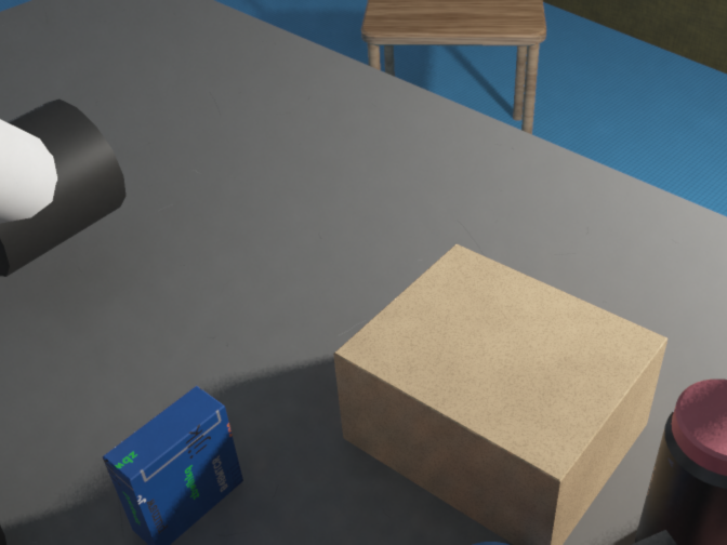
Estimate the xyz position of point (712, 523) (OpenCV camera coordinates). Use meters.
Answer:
(0.183, 0.132, 0.445)

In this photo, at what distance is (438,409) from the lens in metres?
0.509

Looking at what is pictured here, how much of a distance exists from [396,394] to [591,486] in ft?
0.443

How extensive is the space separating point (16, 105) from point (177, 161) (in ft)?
0.793

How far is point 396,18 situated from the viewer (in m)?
2.086

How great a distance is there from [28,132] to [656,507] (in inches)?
20.20

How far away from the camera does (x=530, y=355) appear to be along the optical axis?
0.537m

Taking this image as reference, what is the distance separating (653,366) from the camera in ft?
1.774

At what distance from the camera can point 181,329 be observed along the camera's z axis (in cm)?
70.0

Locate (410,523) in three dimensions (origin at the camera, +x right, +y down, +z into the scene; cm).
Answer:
(3.0, 16.1, 55.1)

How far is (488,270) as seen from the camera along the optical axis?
1.968 ft

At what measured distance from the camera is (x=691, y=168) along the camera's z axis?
233.9 centimetres

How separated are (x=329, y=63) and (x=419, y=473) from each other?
0.610 m

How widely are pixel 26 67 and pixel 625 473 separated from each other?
0.855 metres

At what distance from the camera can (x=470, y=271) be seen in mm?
600

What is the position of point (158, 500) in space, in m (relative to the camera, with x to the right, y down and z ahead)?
(-0.123, 0.136, 0.522)

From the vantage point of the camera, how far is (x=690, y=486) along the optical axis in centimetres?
43.6
